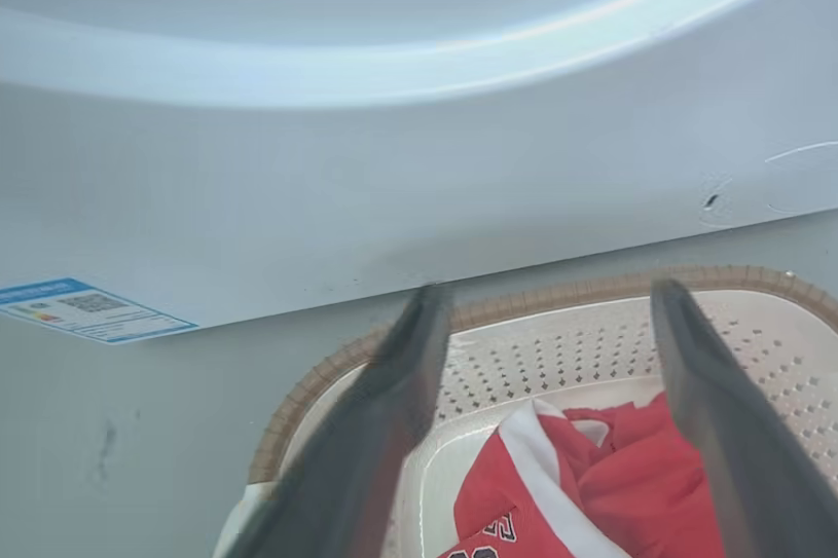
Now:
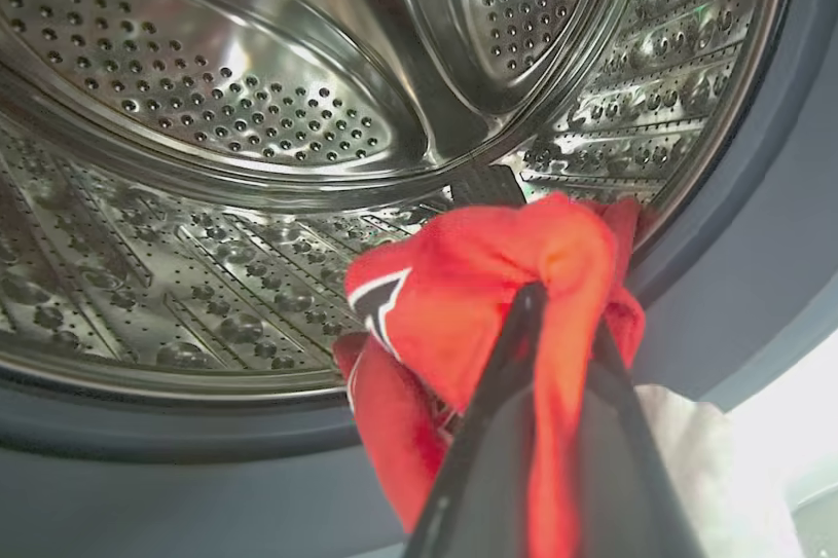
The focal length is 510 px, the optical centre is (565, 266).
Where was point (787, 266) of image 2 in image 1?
out of view
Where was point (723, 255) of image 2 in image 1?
out of view
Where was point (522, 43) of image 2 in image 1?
out of view
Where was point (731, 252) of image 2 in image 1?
out of view
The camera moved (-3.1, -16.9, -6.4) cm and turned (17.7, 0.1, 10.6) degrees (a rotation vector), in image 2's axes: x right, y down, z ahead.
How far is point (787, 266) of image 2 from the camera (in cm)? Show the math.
Match in image 1: out of view, so can't triangulate
Depth by eye: about 17.9 cm
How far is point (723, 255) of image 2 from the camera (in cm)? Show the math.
Match in image 1: out of view, so can't triangulate
Depth by eye: about 20.6 cm
